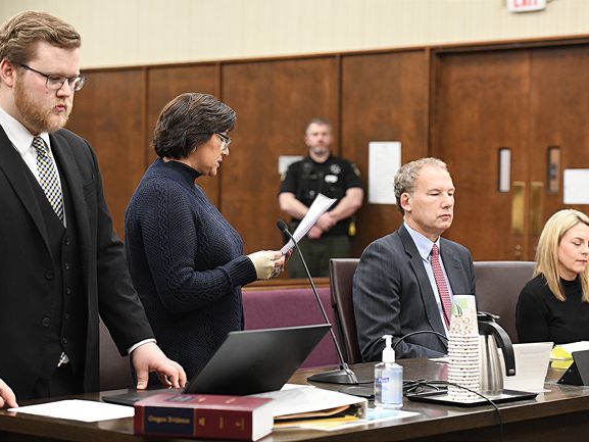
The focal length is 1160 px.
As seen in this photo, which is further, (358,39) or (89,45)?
(89,45)

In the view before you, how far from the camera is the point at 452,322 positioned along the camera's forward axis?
3007mm

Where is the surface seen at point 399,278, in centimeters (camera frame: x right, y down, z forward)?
(39, 21, 427)

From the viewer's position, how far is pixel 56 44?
2.93 m

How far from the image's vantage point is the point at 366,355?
4.15 meters

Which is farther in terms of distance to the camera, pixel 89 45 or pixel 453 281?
pixel 89 45

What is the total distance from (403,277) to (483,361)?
1.26 m

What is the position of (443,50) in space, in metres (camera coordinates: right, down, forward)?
(1.16, -1.32, 9.04)

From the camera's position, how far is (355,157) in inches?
377

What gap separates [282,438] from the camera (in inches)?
92.7

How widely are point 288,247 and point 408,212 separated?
93 centimetres

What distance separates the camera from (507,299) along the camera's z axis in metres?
5.27

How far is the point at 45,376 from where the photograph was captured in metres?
2.96

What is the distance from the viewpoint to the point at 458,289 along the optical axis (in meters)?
4.41

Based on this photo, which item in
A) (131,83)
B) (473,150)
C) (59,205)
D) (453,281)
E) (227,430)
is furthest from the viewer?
(131,83)

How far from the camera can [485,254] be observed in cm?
894

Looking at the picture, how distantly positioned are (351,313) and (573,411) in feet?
4.48

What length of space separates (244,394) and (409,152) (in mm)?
6704

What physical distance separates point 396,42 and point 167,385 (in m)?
6.52

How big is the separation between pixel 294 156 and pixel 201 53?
1418 mm

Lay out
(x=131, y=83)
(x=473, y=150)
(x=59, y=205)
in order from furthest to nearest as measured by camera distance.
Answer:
(x=131, y=83)
(x=473, y=150)
(x=59, y=205)

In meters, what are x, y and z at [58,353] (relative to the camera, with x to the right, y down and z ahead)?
(-0.60, 0.34, 2.99)
